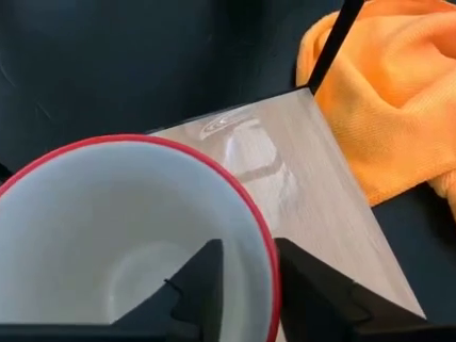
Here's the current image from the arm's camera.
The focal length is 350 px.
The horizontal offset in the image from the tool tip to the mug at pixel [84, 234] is 0.05 meters left.
